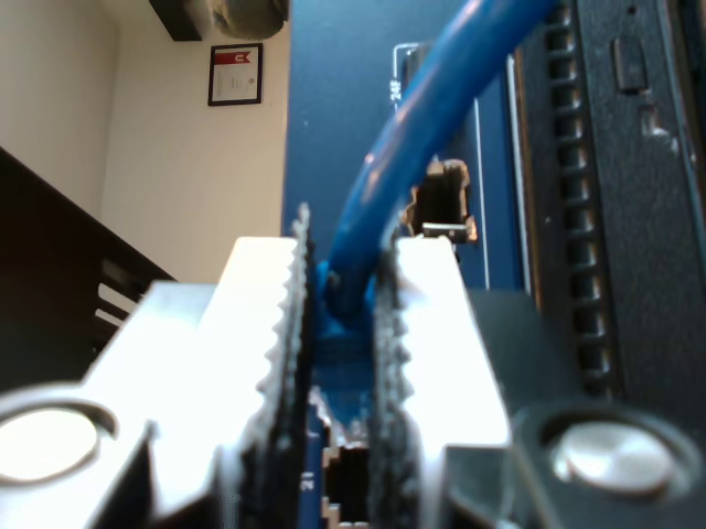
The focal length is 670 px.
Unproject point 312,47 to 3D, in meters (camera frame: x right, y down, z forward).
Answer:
(-0.012, -0.051, 0.161)

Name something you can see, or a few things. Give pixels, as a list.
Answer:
- cable (441, 99)

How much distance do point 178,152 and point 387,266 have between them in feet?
15.280

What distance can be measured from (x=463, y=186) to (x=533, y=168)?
0.056 feet

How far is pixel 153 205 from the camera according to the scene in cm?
427.6

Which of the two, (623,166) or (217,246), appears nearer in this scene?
(623,166)

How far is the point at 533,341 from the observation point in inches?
3.26

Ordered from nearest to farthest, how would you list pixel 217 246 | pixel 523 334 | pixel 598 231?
pixel 523 334
pixel 598 231
pixel 217 246

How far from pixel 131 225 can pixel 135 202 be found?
0.176 m

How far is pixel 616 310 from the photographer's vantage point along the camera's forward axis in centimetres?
12.1

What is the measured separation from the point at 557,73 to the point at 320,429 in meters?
0.086

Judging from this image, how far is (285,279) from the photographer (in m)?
0.096

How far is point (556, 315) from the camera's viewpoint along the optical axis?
0.122 meters

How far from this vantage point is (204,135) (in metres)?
4.651

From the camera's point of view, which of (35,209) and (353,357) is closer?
(353,357)

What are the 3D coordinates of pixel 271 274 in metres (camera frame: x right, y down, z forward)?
(-0.013, 0.002, 0.097)

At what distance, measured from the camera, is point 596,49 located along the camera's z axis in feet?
0.450

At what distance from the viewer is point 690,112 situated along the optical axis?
130 mm
